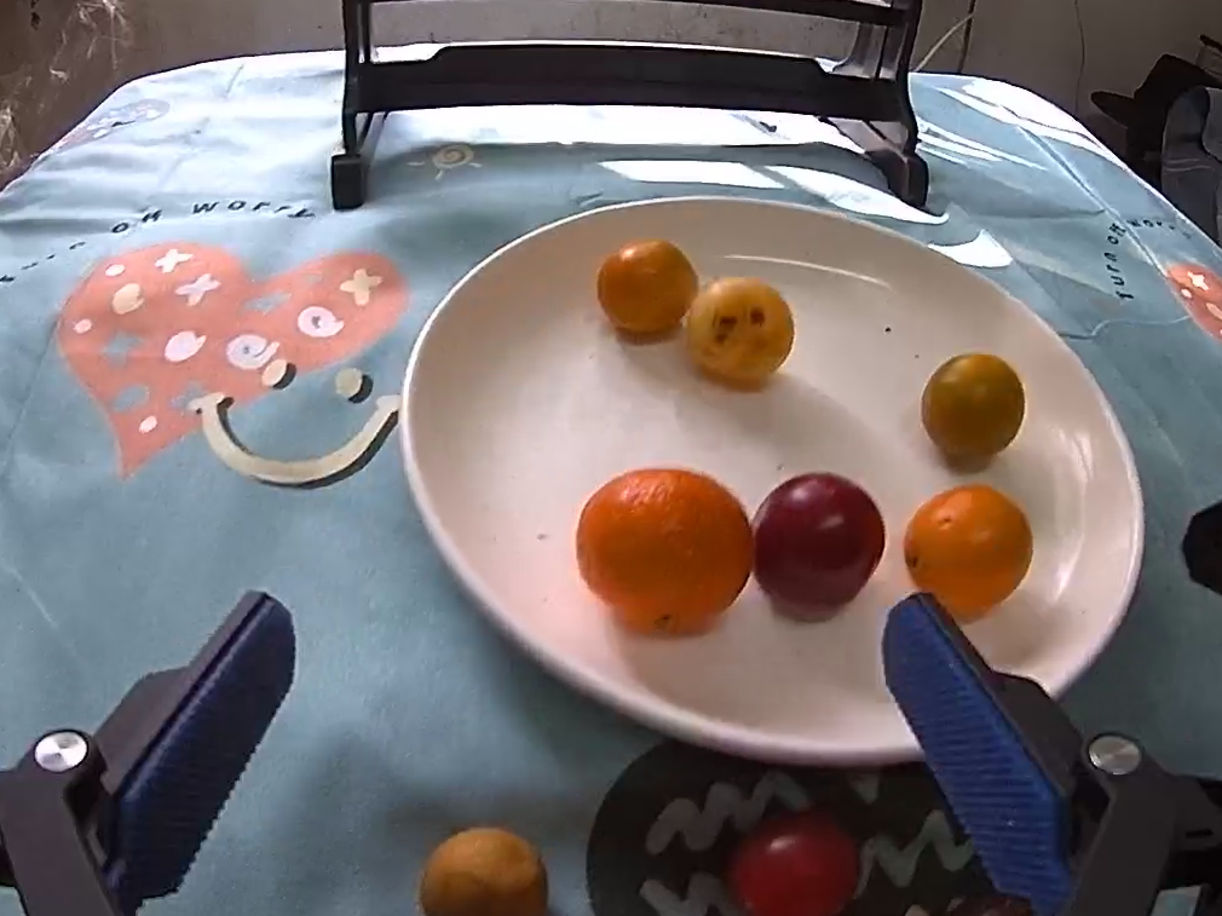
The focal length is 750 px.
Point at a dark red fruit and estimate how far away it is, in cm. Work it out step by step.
Location: (817, 528)
Opposite edges: (766, 591), (865, 492)
Size in the image = sqrt((865 - 766)^2 + (591 - 492)^2) = 140 px
Real size ≈ 3.8 cm
Distance from the camera = focal length * real size / size in the image = 750 * 3.8 / 140 = 20.4 cm
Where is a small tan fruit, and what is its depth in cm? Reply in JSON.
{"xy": [480, 888], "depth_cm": 12.9}
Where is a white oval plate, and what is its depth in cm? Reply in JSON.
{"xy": [528, 402], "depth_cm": 26.2}
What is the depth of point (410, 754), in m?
0.17
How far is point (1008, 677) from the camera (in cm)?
8.3
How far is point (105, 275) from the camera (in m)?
0.29
